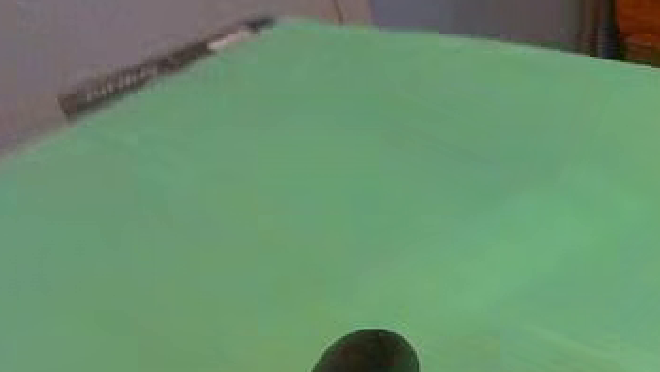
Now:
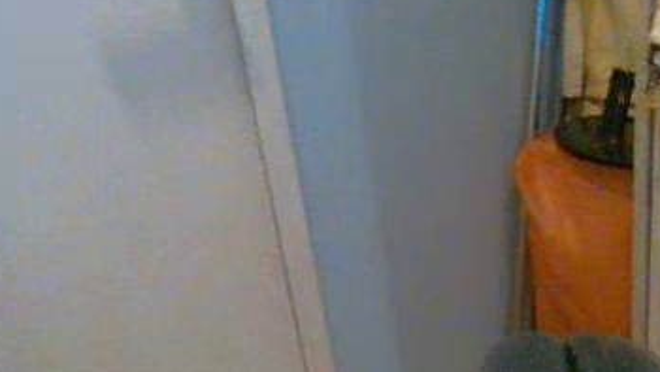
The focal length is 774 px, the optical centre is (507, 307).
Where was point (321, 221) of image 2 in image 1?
out of view
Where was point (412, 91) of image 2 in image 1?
out of view
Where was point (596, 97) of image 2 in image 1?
out of view
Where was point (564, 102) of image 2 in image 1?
out of view
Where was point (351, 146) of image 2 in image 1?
out of view
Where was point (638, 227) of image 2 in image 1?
out of view
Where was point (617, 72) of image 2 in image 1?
out of view
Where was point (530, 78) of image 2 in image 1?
out of view
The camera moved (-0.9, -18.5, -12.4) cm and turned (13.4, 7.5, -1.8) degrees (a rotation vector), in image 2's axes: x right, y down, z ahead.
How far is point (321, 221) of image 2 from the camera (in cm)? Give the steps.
In image 1: out of view, so can't triangulate
Estimated depth ≈ 91.7 cm
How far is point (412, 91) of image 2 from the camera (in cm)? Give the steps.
In image 1: out of view, so can't triangulate
Estimated depth ≈ 95.7 cm
